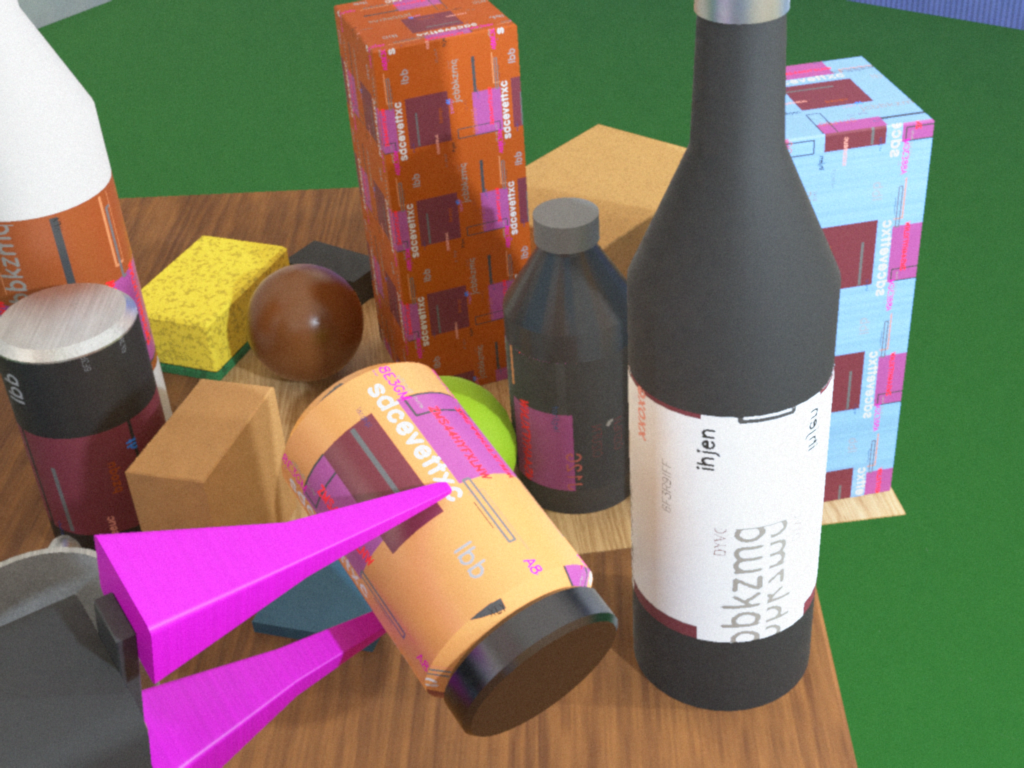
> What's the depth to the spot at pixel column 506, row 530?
0.438 m
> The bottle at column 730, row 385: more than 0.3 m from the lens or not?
yes
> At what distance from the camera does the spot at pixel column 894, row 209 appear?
0.581 m
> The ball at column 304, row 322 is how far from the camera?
0.741 m
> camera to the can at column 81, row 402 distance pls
0.612 m
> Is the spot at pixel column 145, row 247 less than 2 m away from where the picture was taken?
yes
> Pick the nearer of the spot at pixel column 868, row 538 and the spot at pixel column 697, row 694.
the spot at pixel column 697, row 694
